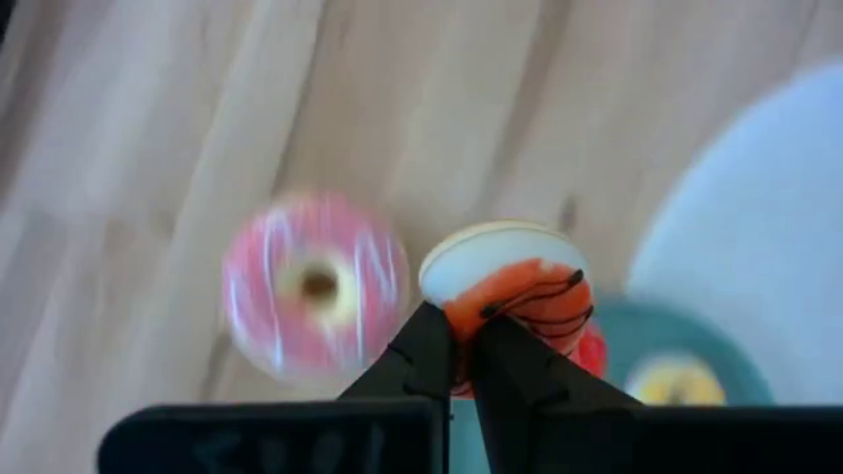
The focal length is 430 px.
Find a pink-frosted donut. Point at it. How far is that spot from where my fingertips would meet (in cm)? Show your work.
Where the fingertips would meet: pixel (464, 314), depth ≈ 11.0 cm
Pink-frosted donut: pixel (308, 331), depth ≈ 18.9 cm
Forward = object depth - fingertip depth = 18.9 - 11.0 = 7.9 cm
Right of the fingertips ≈ -6.2 cm
Down from the fingertips ≈ 2.1 cm
Total distance = √(forward² + right² + down²) = √(7.9² + (-6.2)² + 2.1²) = 10.3 cm
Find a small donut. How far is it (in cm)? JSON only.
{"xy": [505, 269], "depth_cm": 9.2}
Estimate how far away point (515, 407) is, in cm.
6.7
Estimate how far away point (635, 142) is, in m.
0.22
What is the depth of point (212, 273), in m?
0.21
